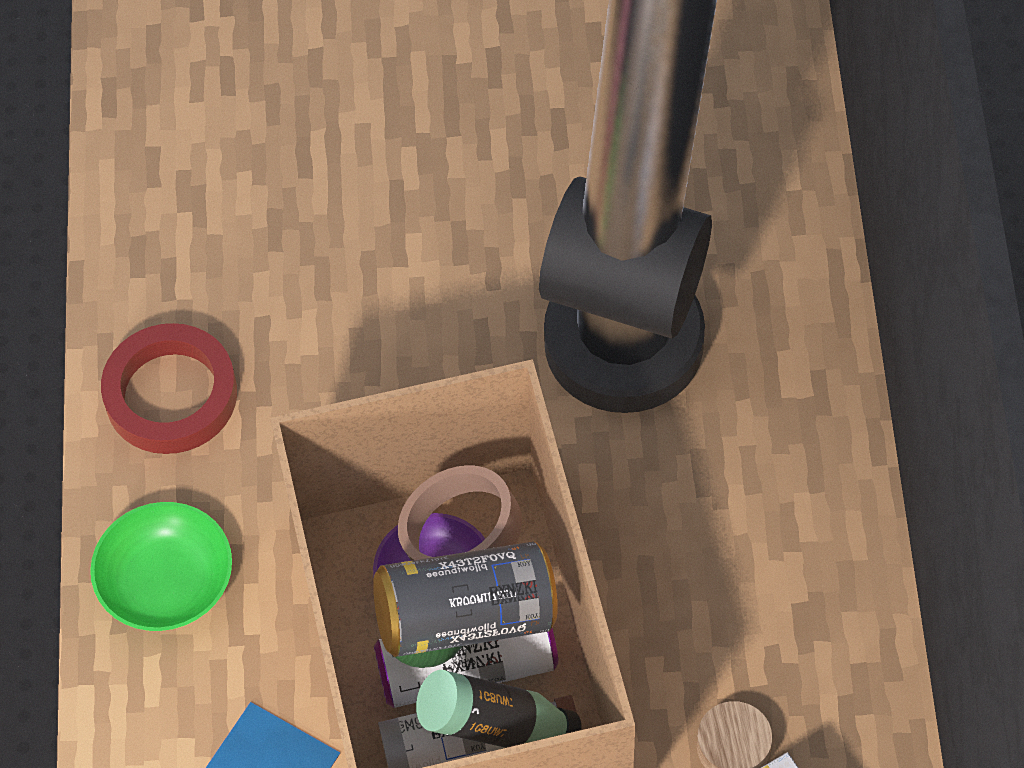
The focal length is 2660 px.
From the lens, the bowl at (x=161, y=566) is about 210 cm away.
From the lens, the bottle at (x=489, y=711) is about 190 cm away.
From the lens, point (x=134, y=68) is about 233 cm away.
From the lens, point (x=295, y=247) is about 224 cm away.
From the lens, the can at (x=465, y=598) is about 189 cm away.
